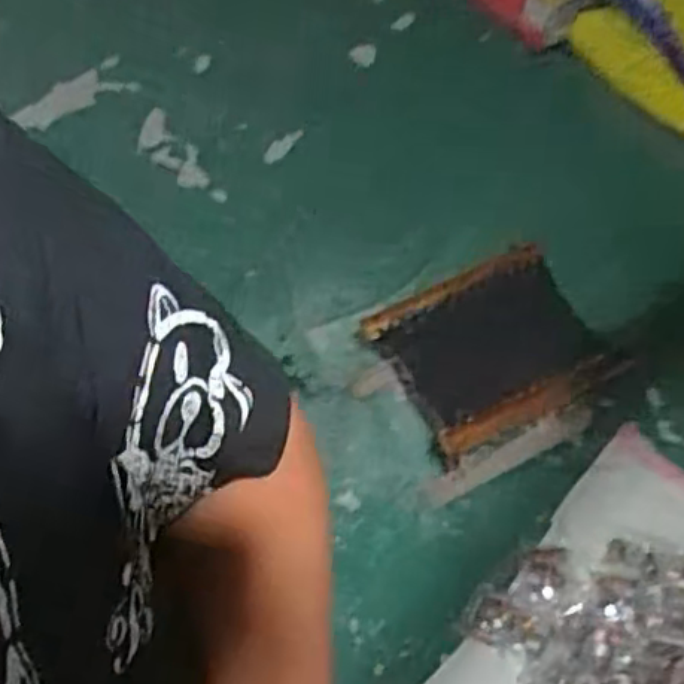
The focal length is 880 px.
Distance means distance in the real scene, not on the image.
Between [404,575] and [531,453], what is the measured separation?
0.318 m

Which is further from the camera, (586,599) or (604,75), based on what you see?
(604,75)

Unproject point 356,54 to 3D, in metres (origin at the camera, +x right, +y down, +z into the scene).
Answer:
(0.032, -0.672, 2.078)

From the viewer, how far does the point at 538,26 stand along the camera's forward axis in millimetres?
2024

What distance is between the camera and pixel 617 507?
1.493 metres

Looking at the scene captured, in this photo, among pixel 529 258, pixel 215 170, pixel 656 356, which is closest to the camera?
pixel 529 258

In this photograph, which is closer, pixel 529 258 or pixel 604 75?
pixel 529 258

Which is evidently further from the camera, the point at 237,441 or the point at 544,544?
the point at 544,544

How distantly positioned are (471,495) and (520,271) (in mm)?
380

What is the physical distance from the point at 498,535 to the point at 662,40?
1049mm

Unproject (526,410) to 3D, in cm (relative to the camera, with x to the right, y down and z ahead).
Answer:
(27.0, 10.2, 132.0)

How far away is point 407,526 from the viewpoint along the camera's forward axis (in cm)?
146.1

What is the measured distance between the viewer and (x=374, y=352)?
158.4cm

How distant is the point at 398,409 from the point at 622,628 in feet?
1.624

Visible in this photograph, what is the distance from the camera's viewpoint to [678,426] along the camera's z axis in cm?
157.9

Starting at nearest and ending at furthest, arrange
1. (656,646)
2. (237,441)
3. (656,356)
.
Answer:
(237,441) < (656,646) < (656,356)

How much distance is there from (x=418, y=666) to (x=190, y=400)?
1.155 metres

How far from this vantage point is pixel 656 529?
1474mm

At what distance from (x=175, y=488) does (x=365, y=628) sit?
1114 millimetres

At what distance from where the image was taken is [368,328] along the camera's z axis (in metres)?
1.393

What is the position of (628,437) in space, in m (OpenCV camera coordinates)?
(0.496, 0.168, 1.575)

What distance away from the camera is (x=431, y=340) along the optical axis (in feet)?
4.972

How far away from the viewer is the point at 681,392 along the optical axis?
161.2 cm
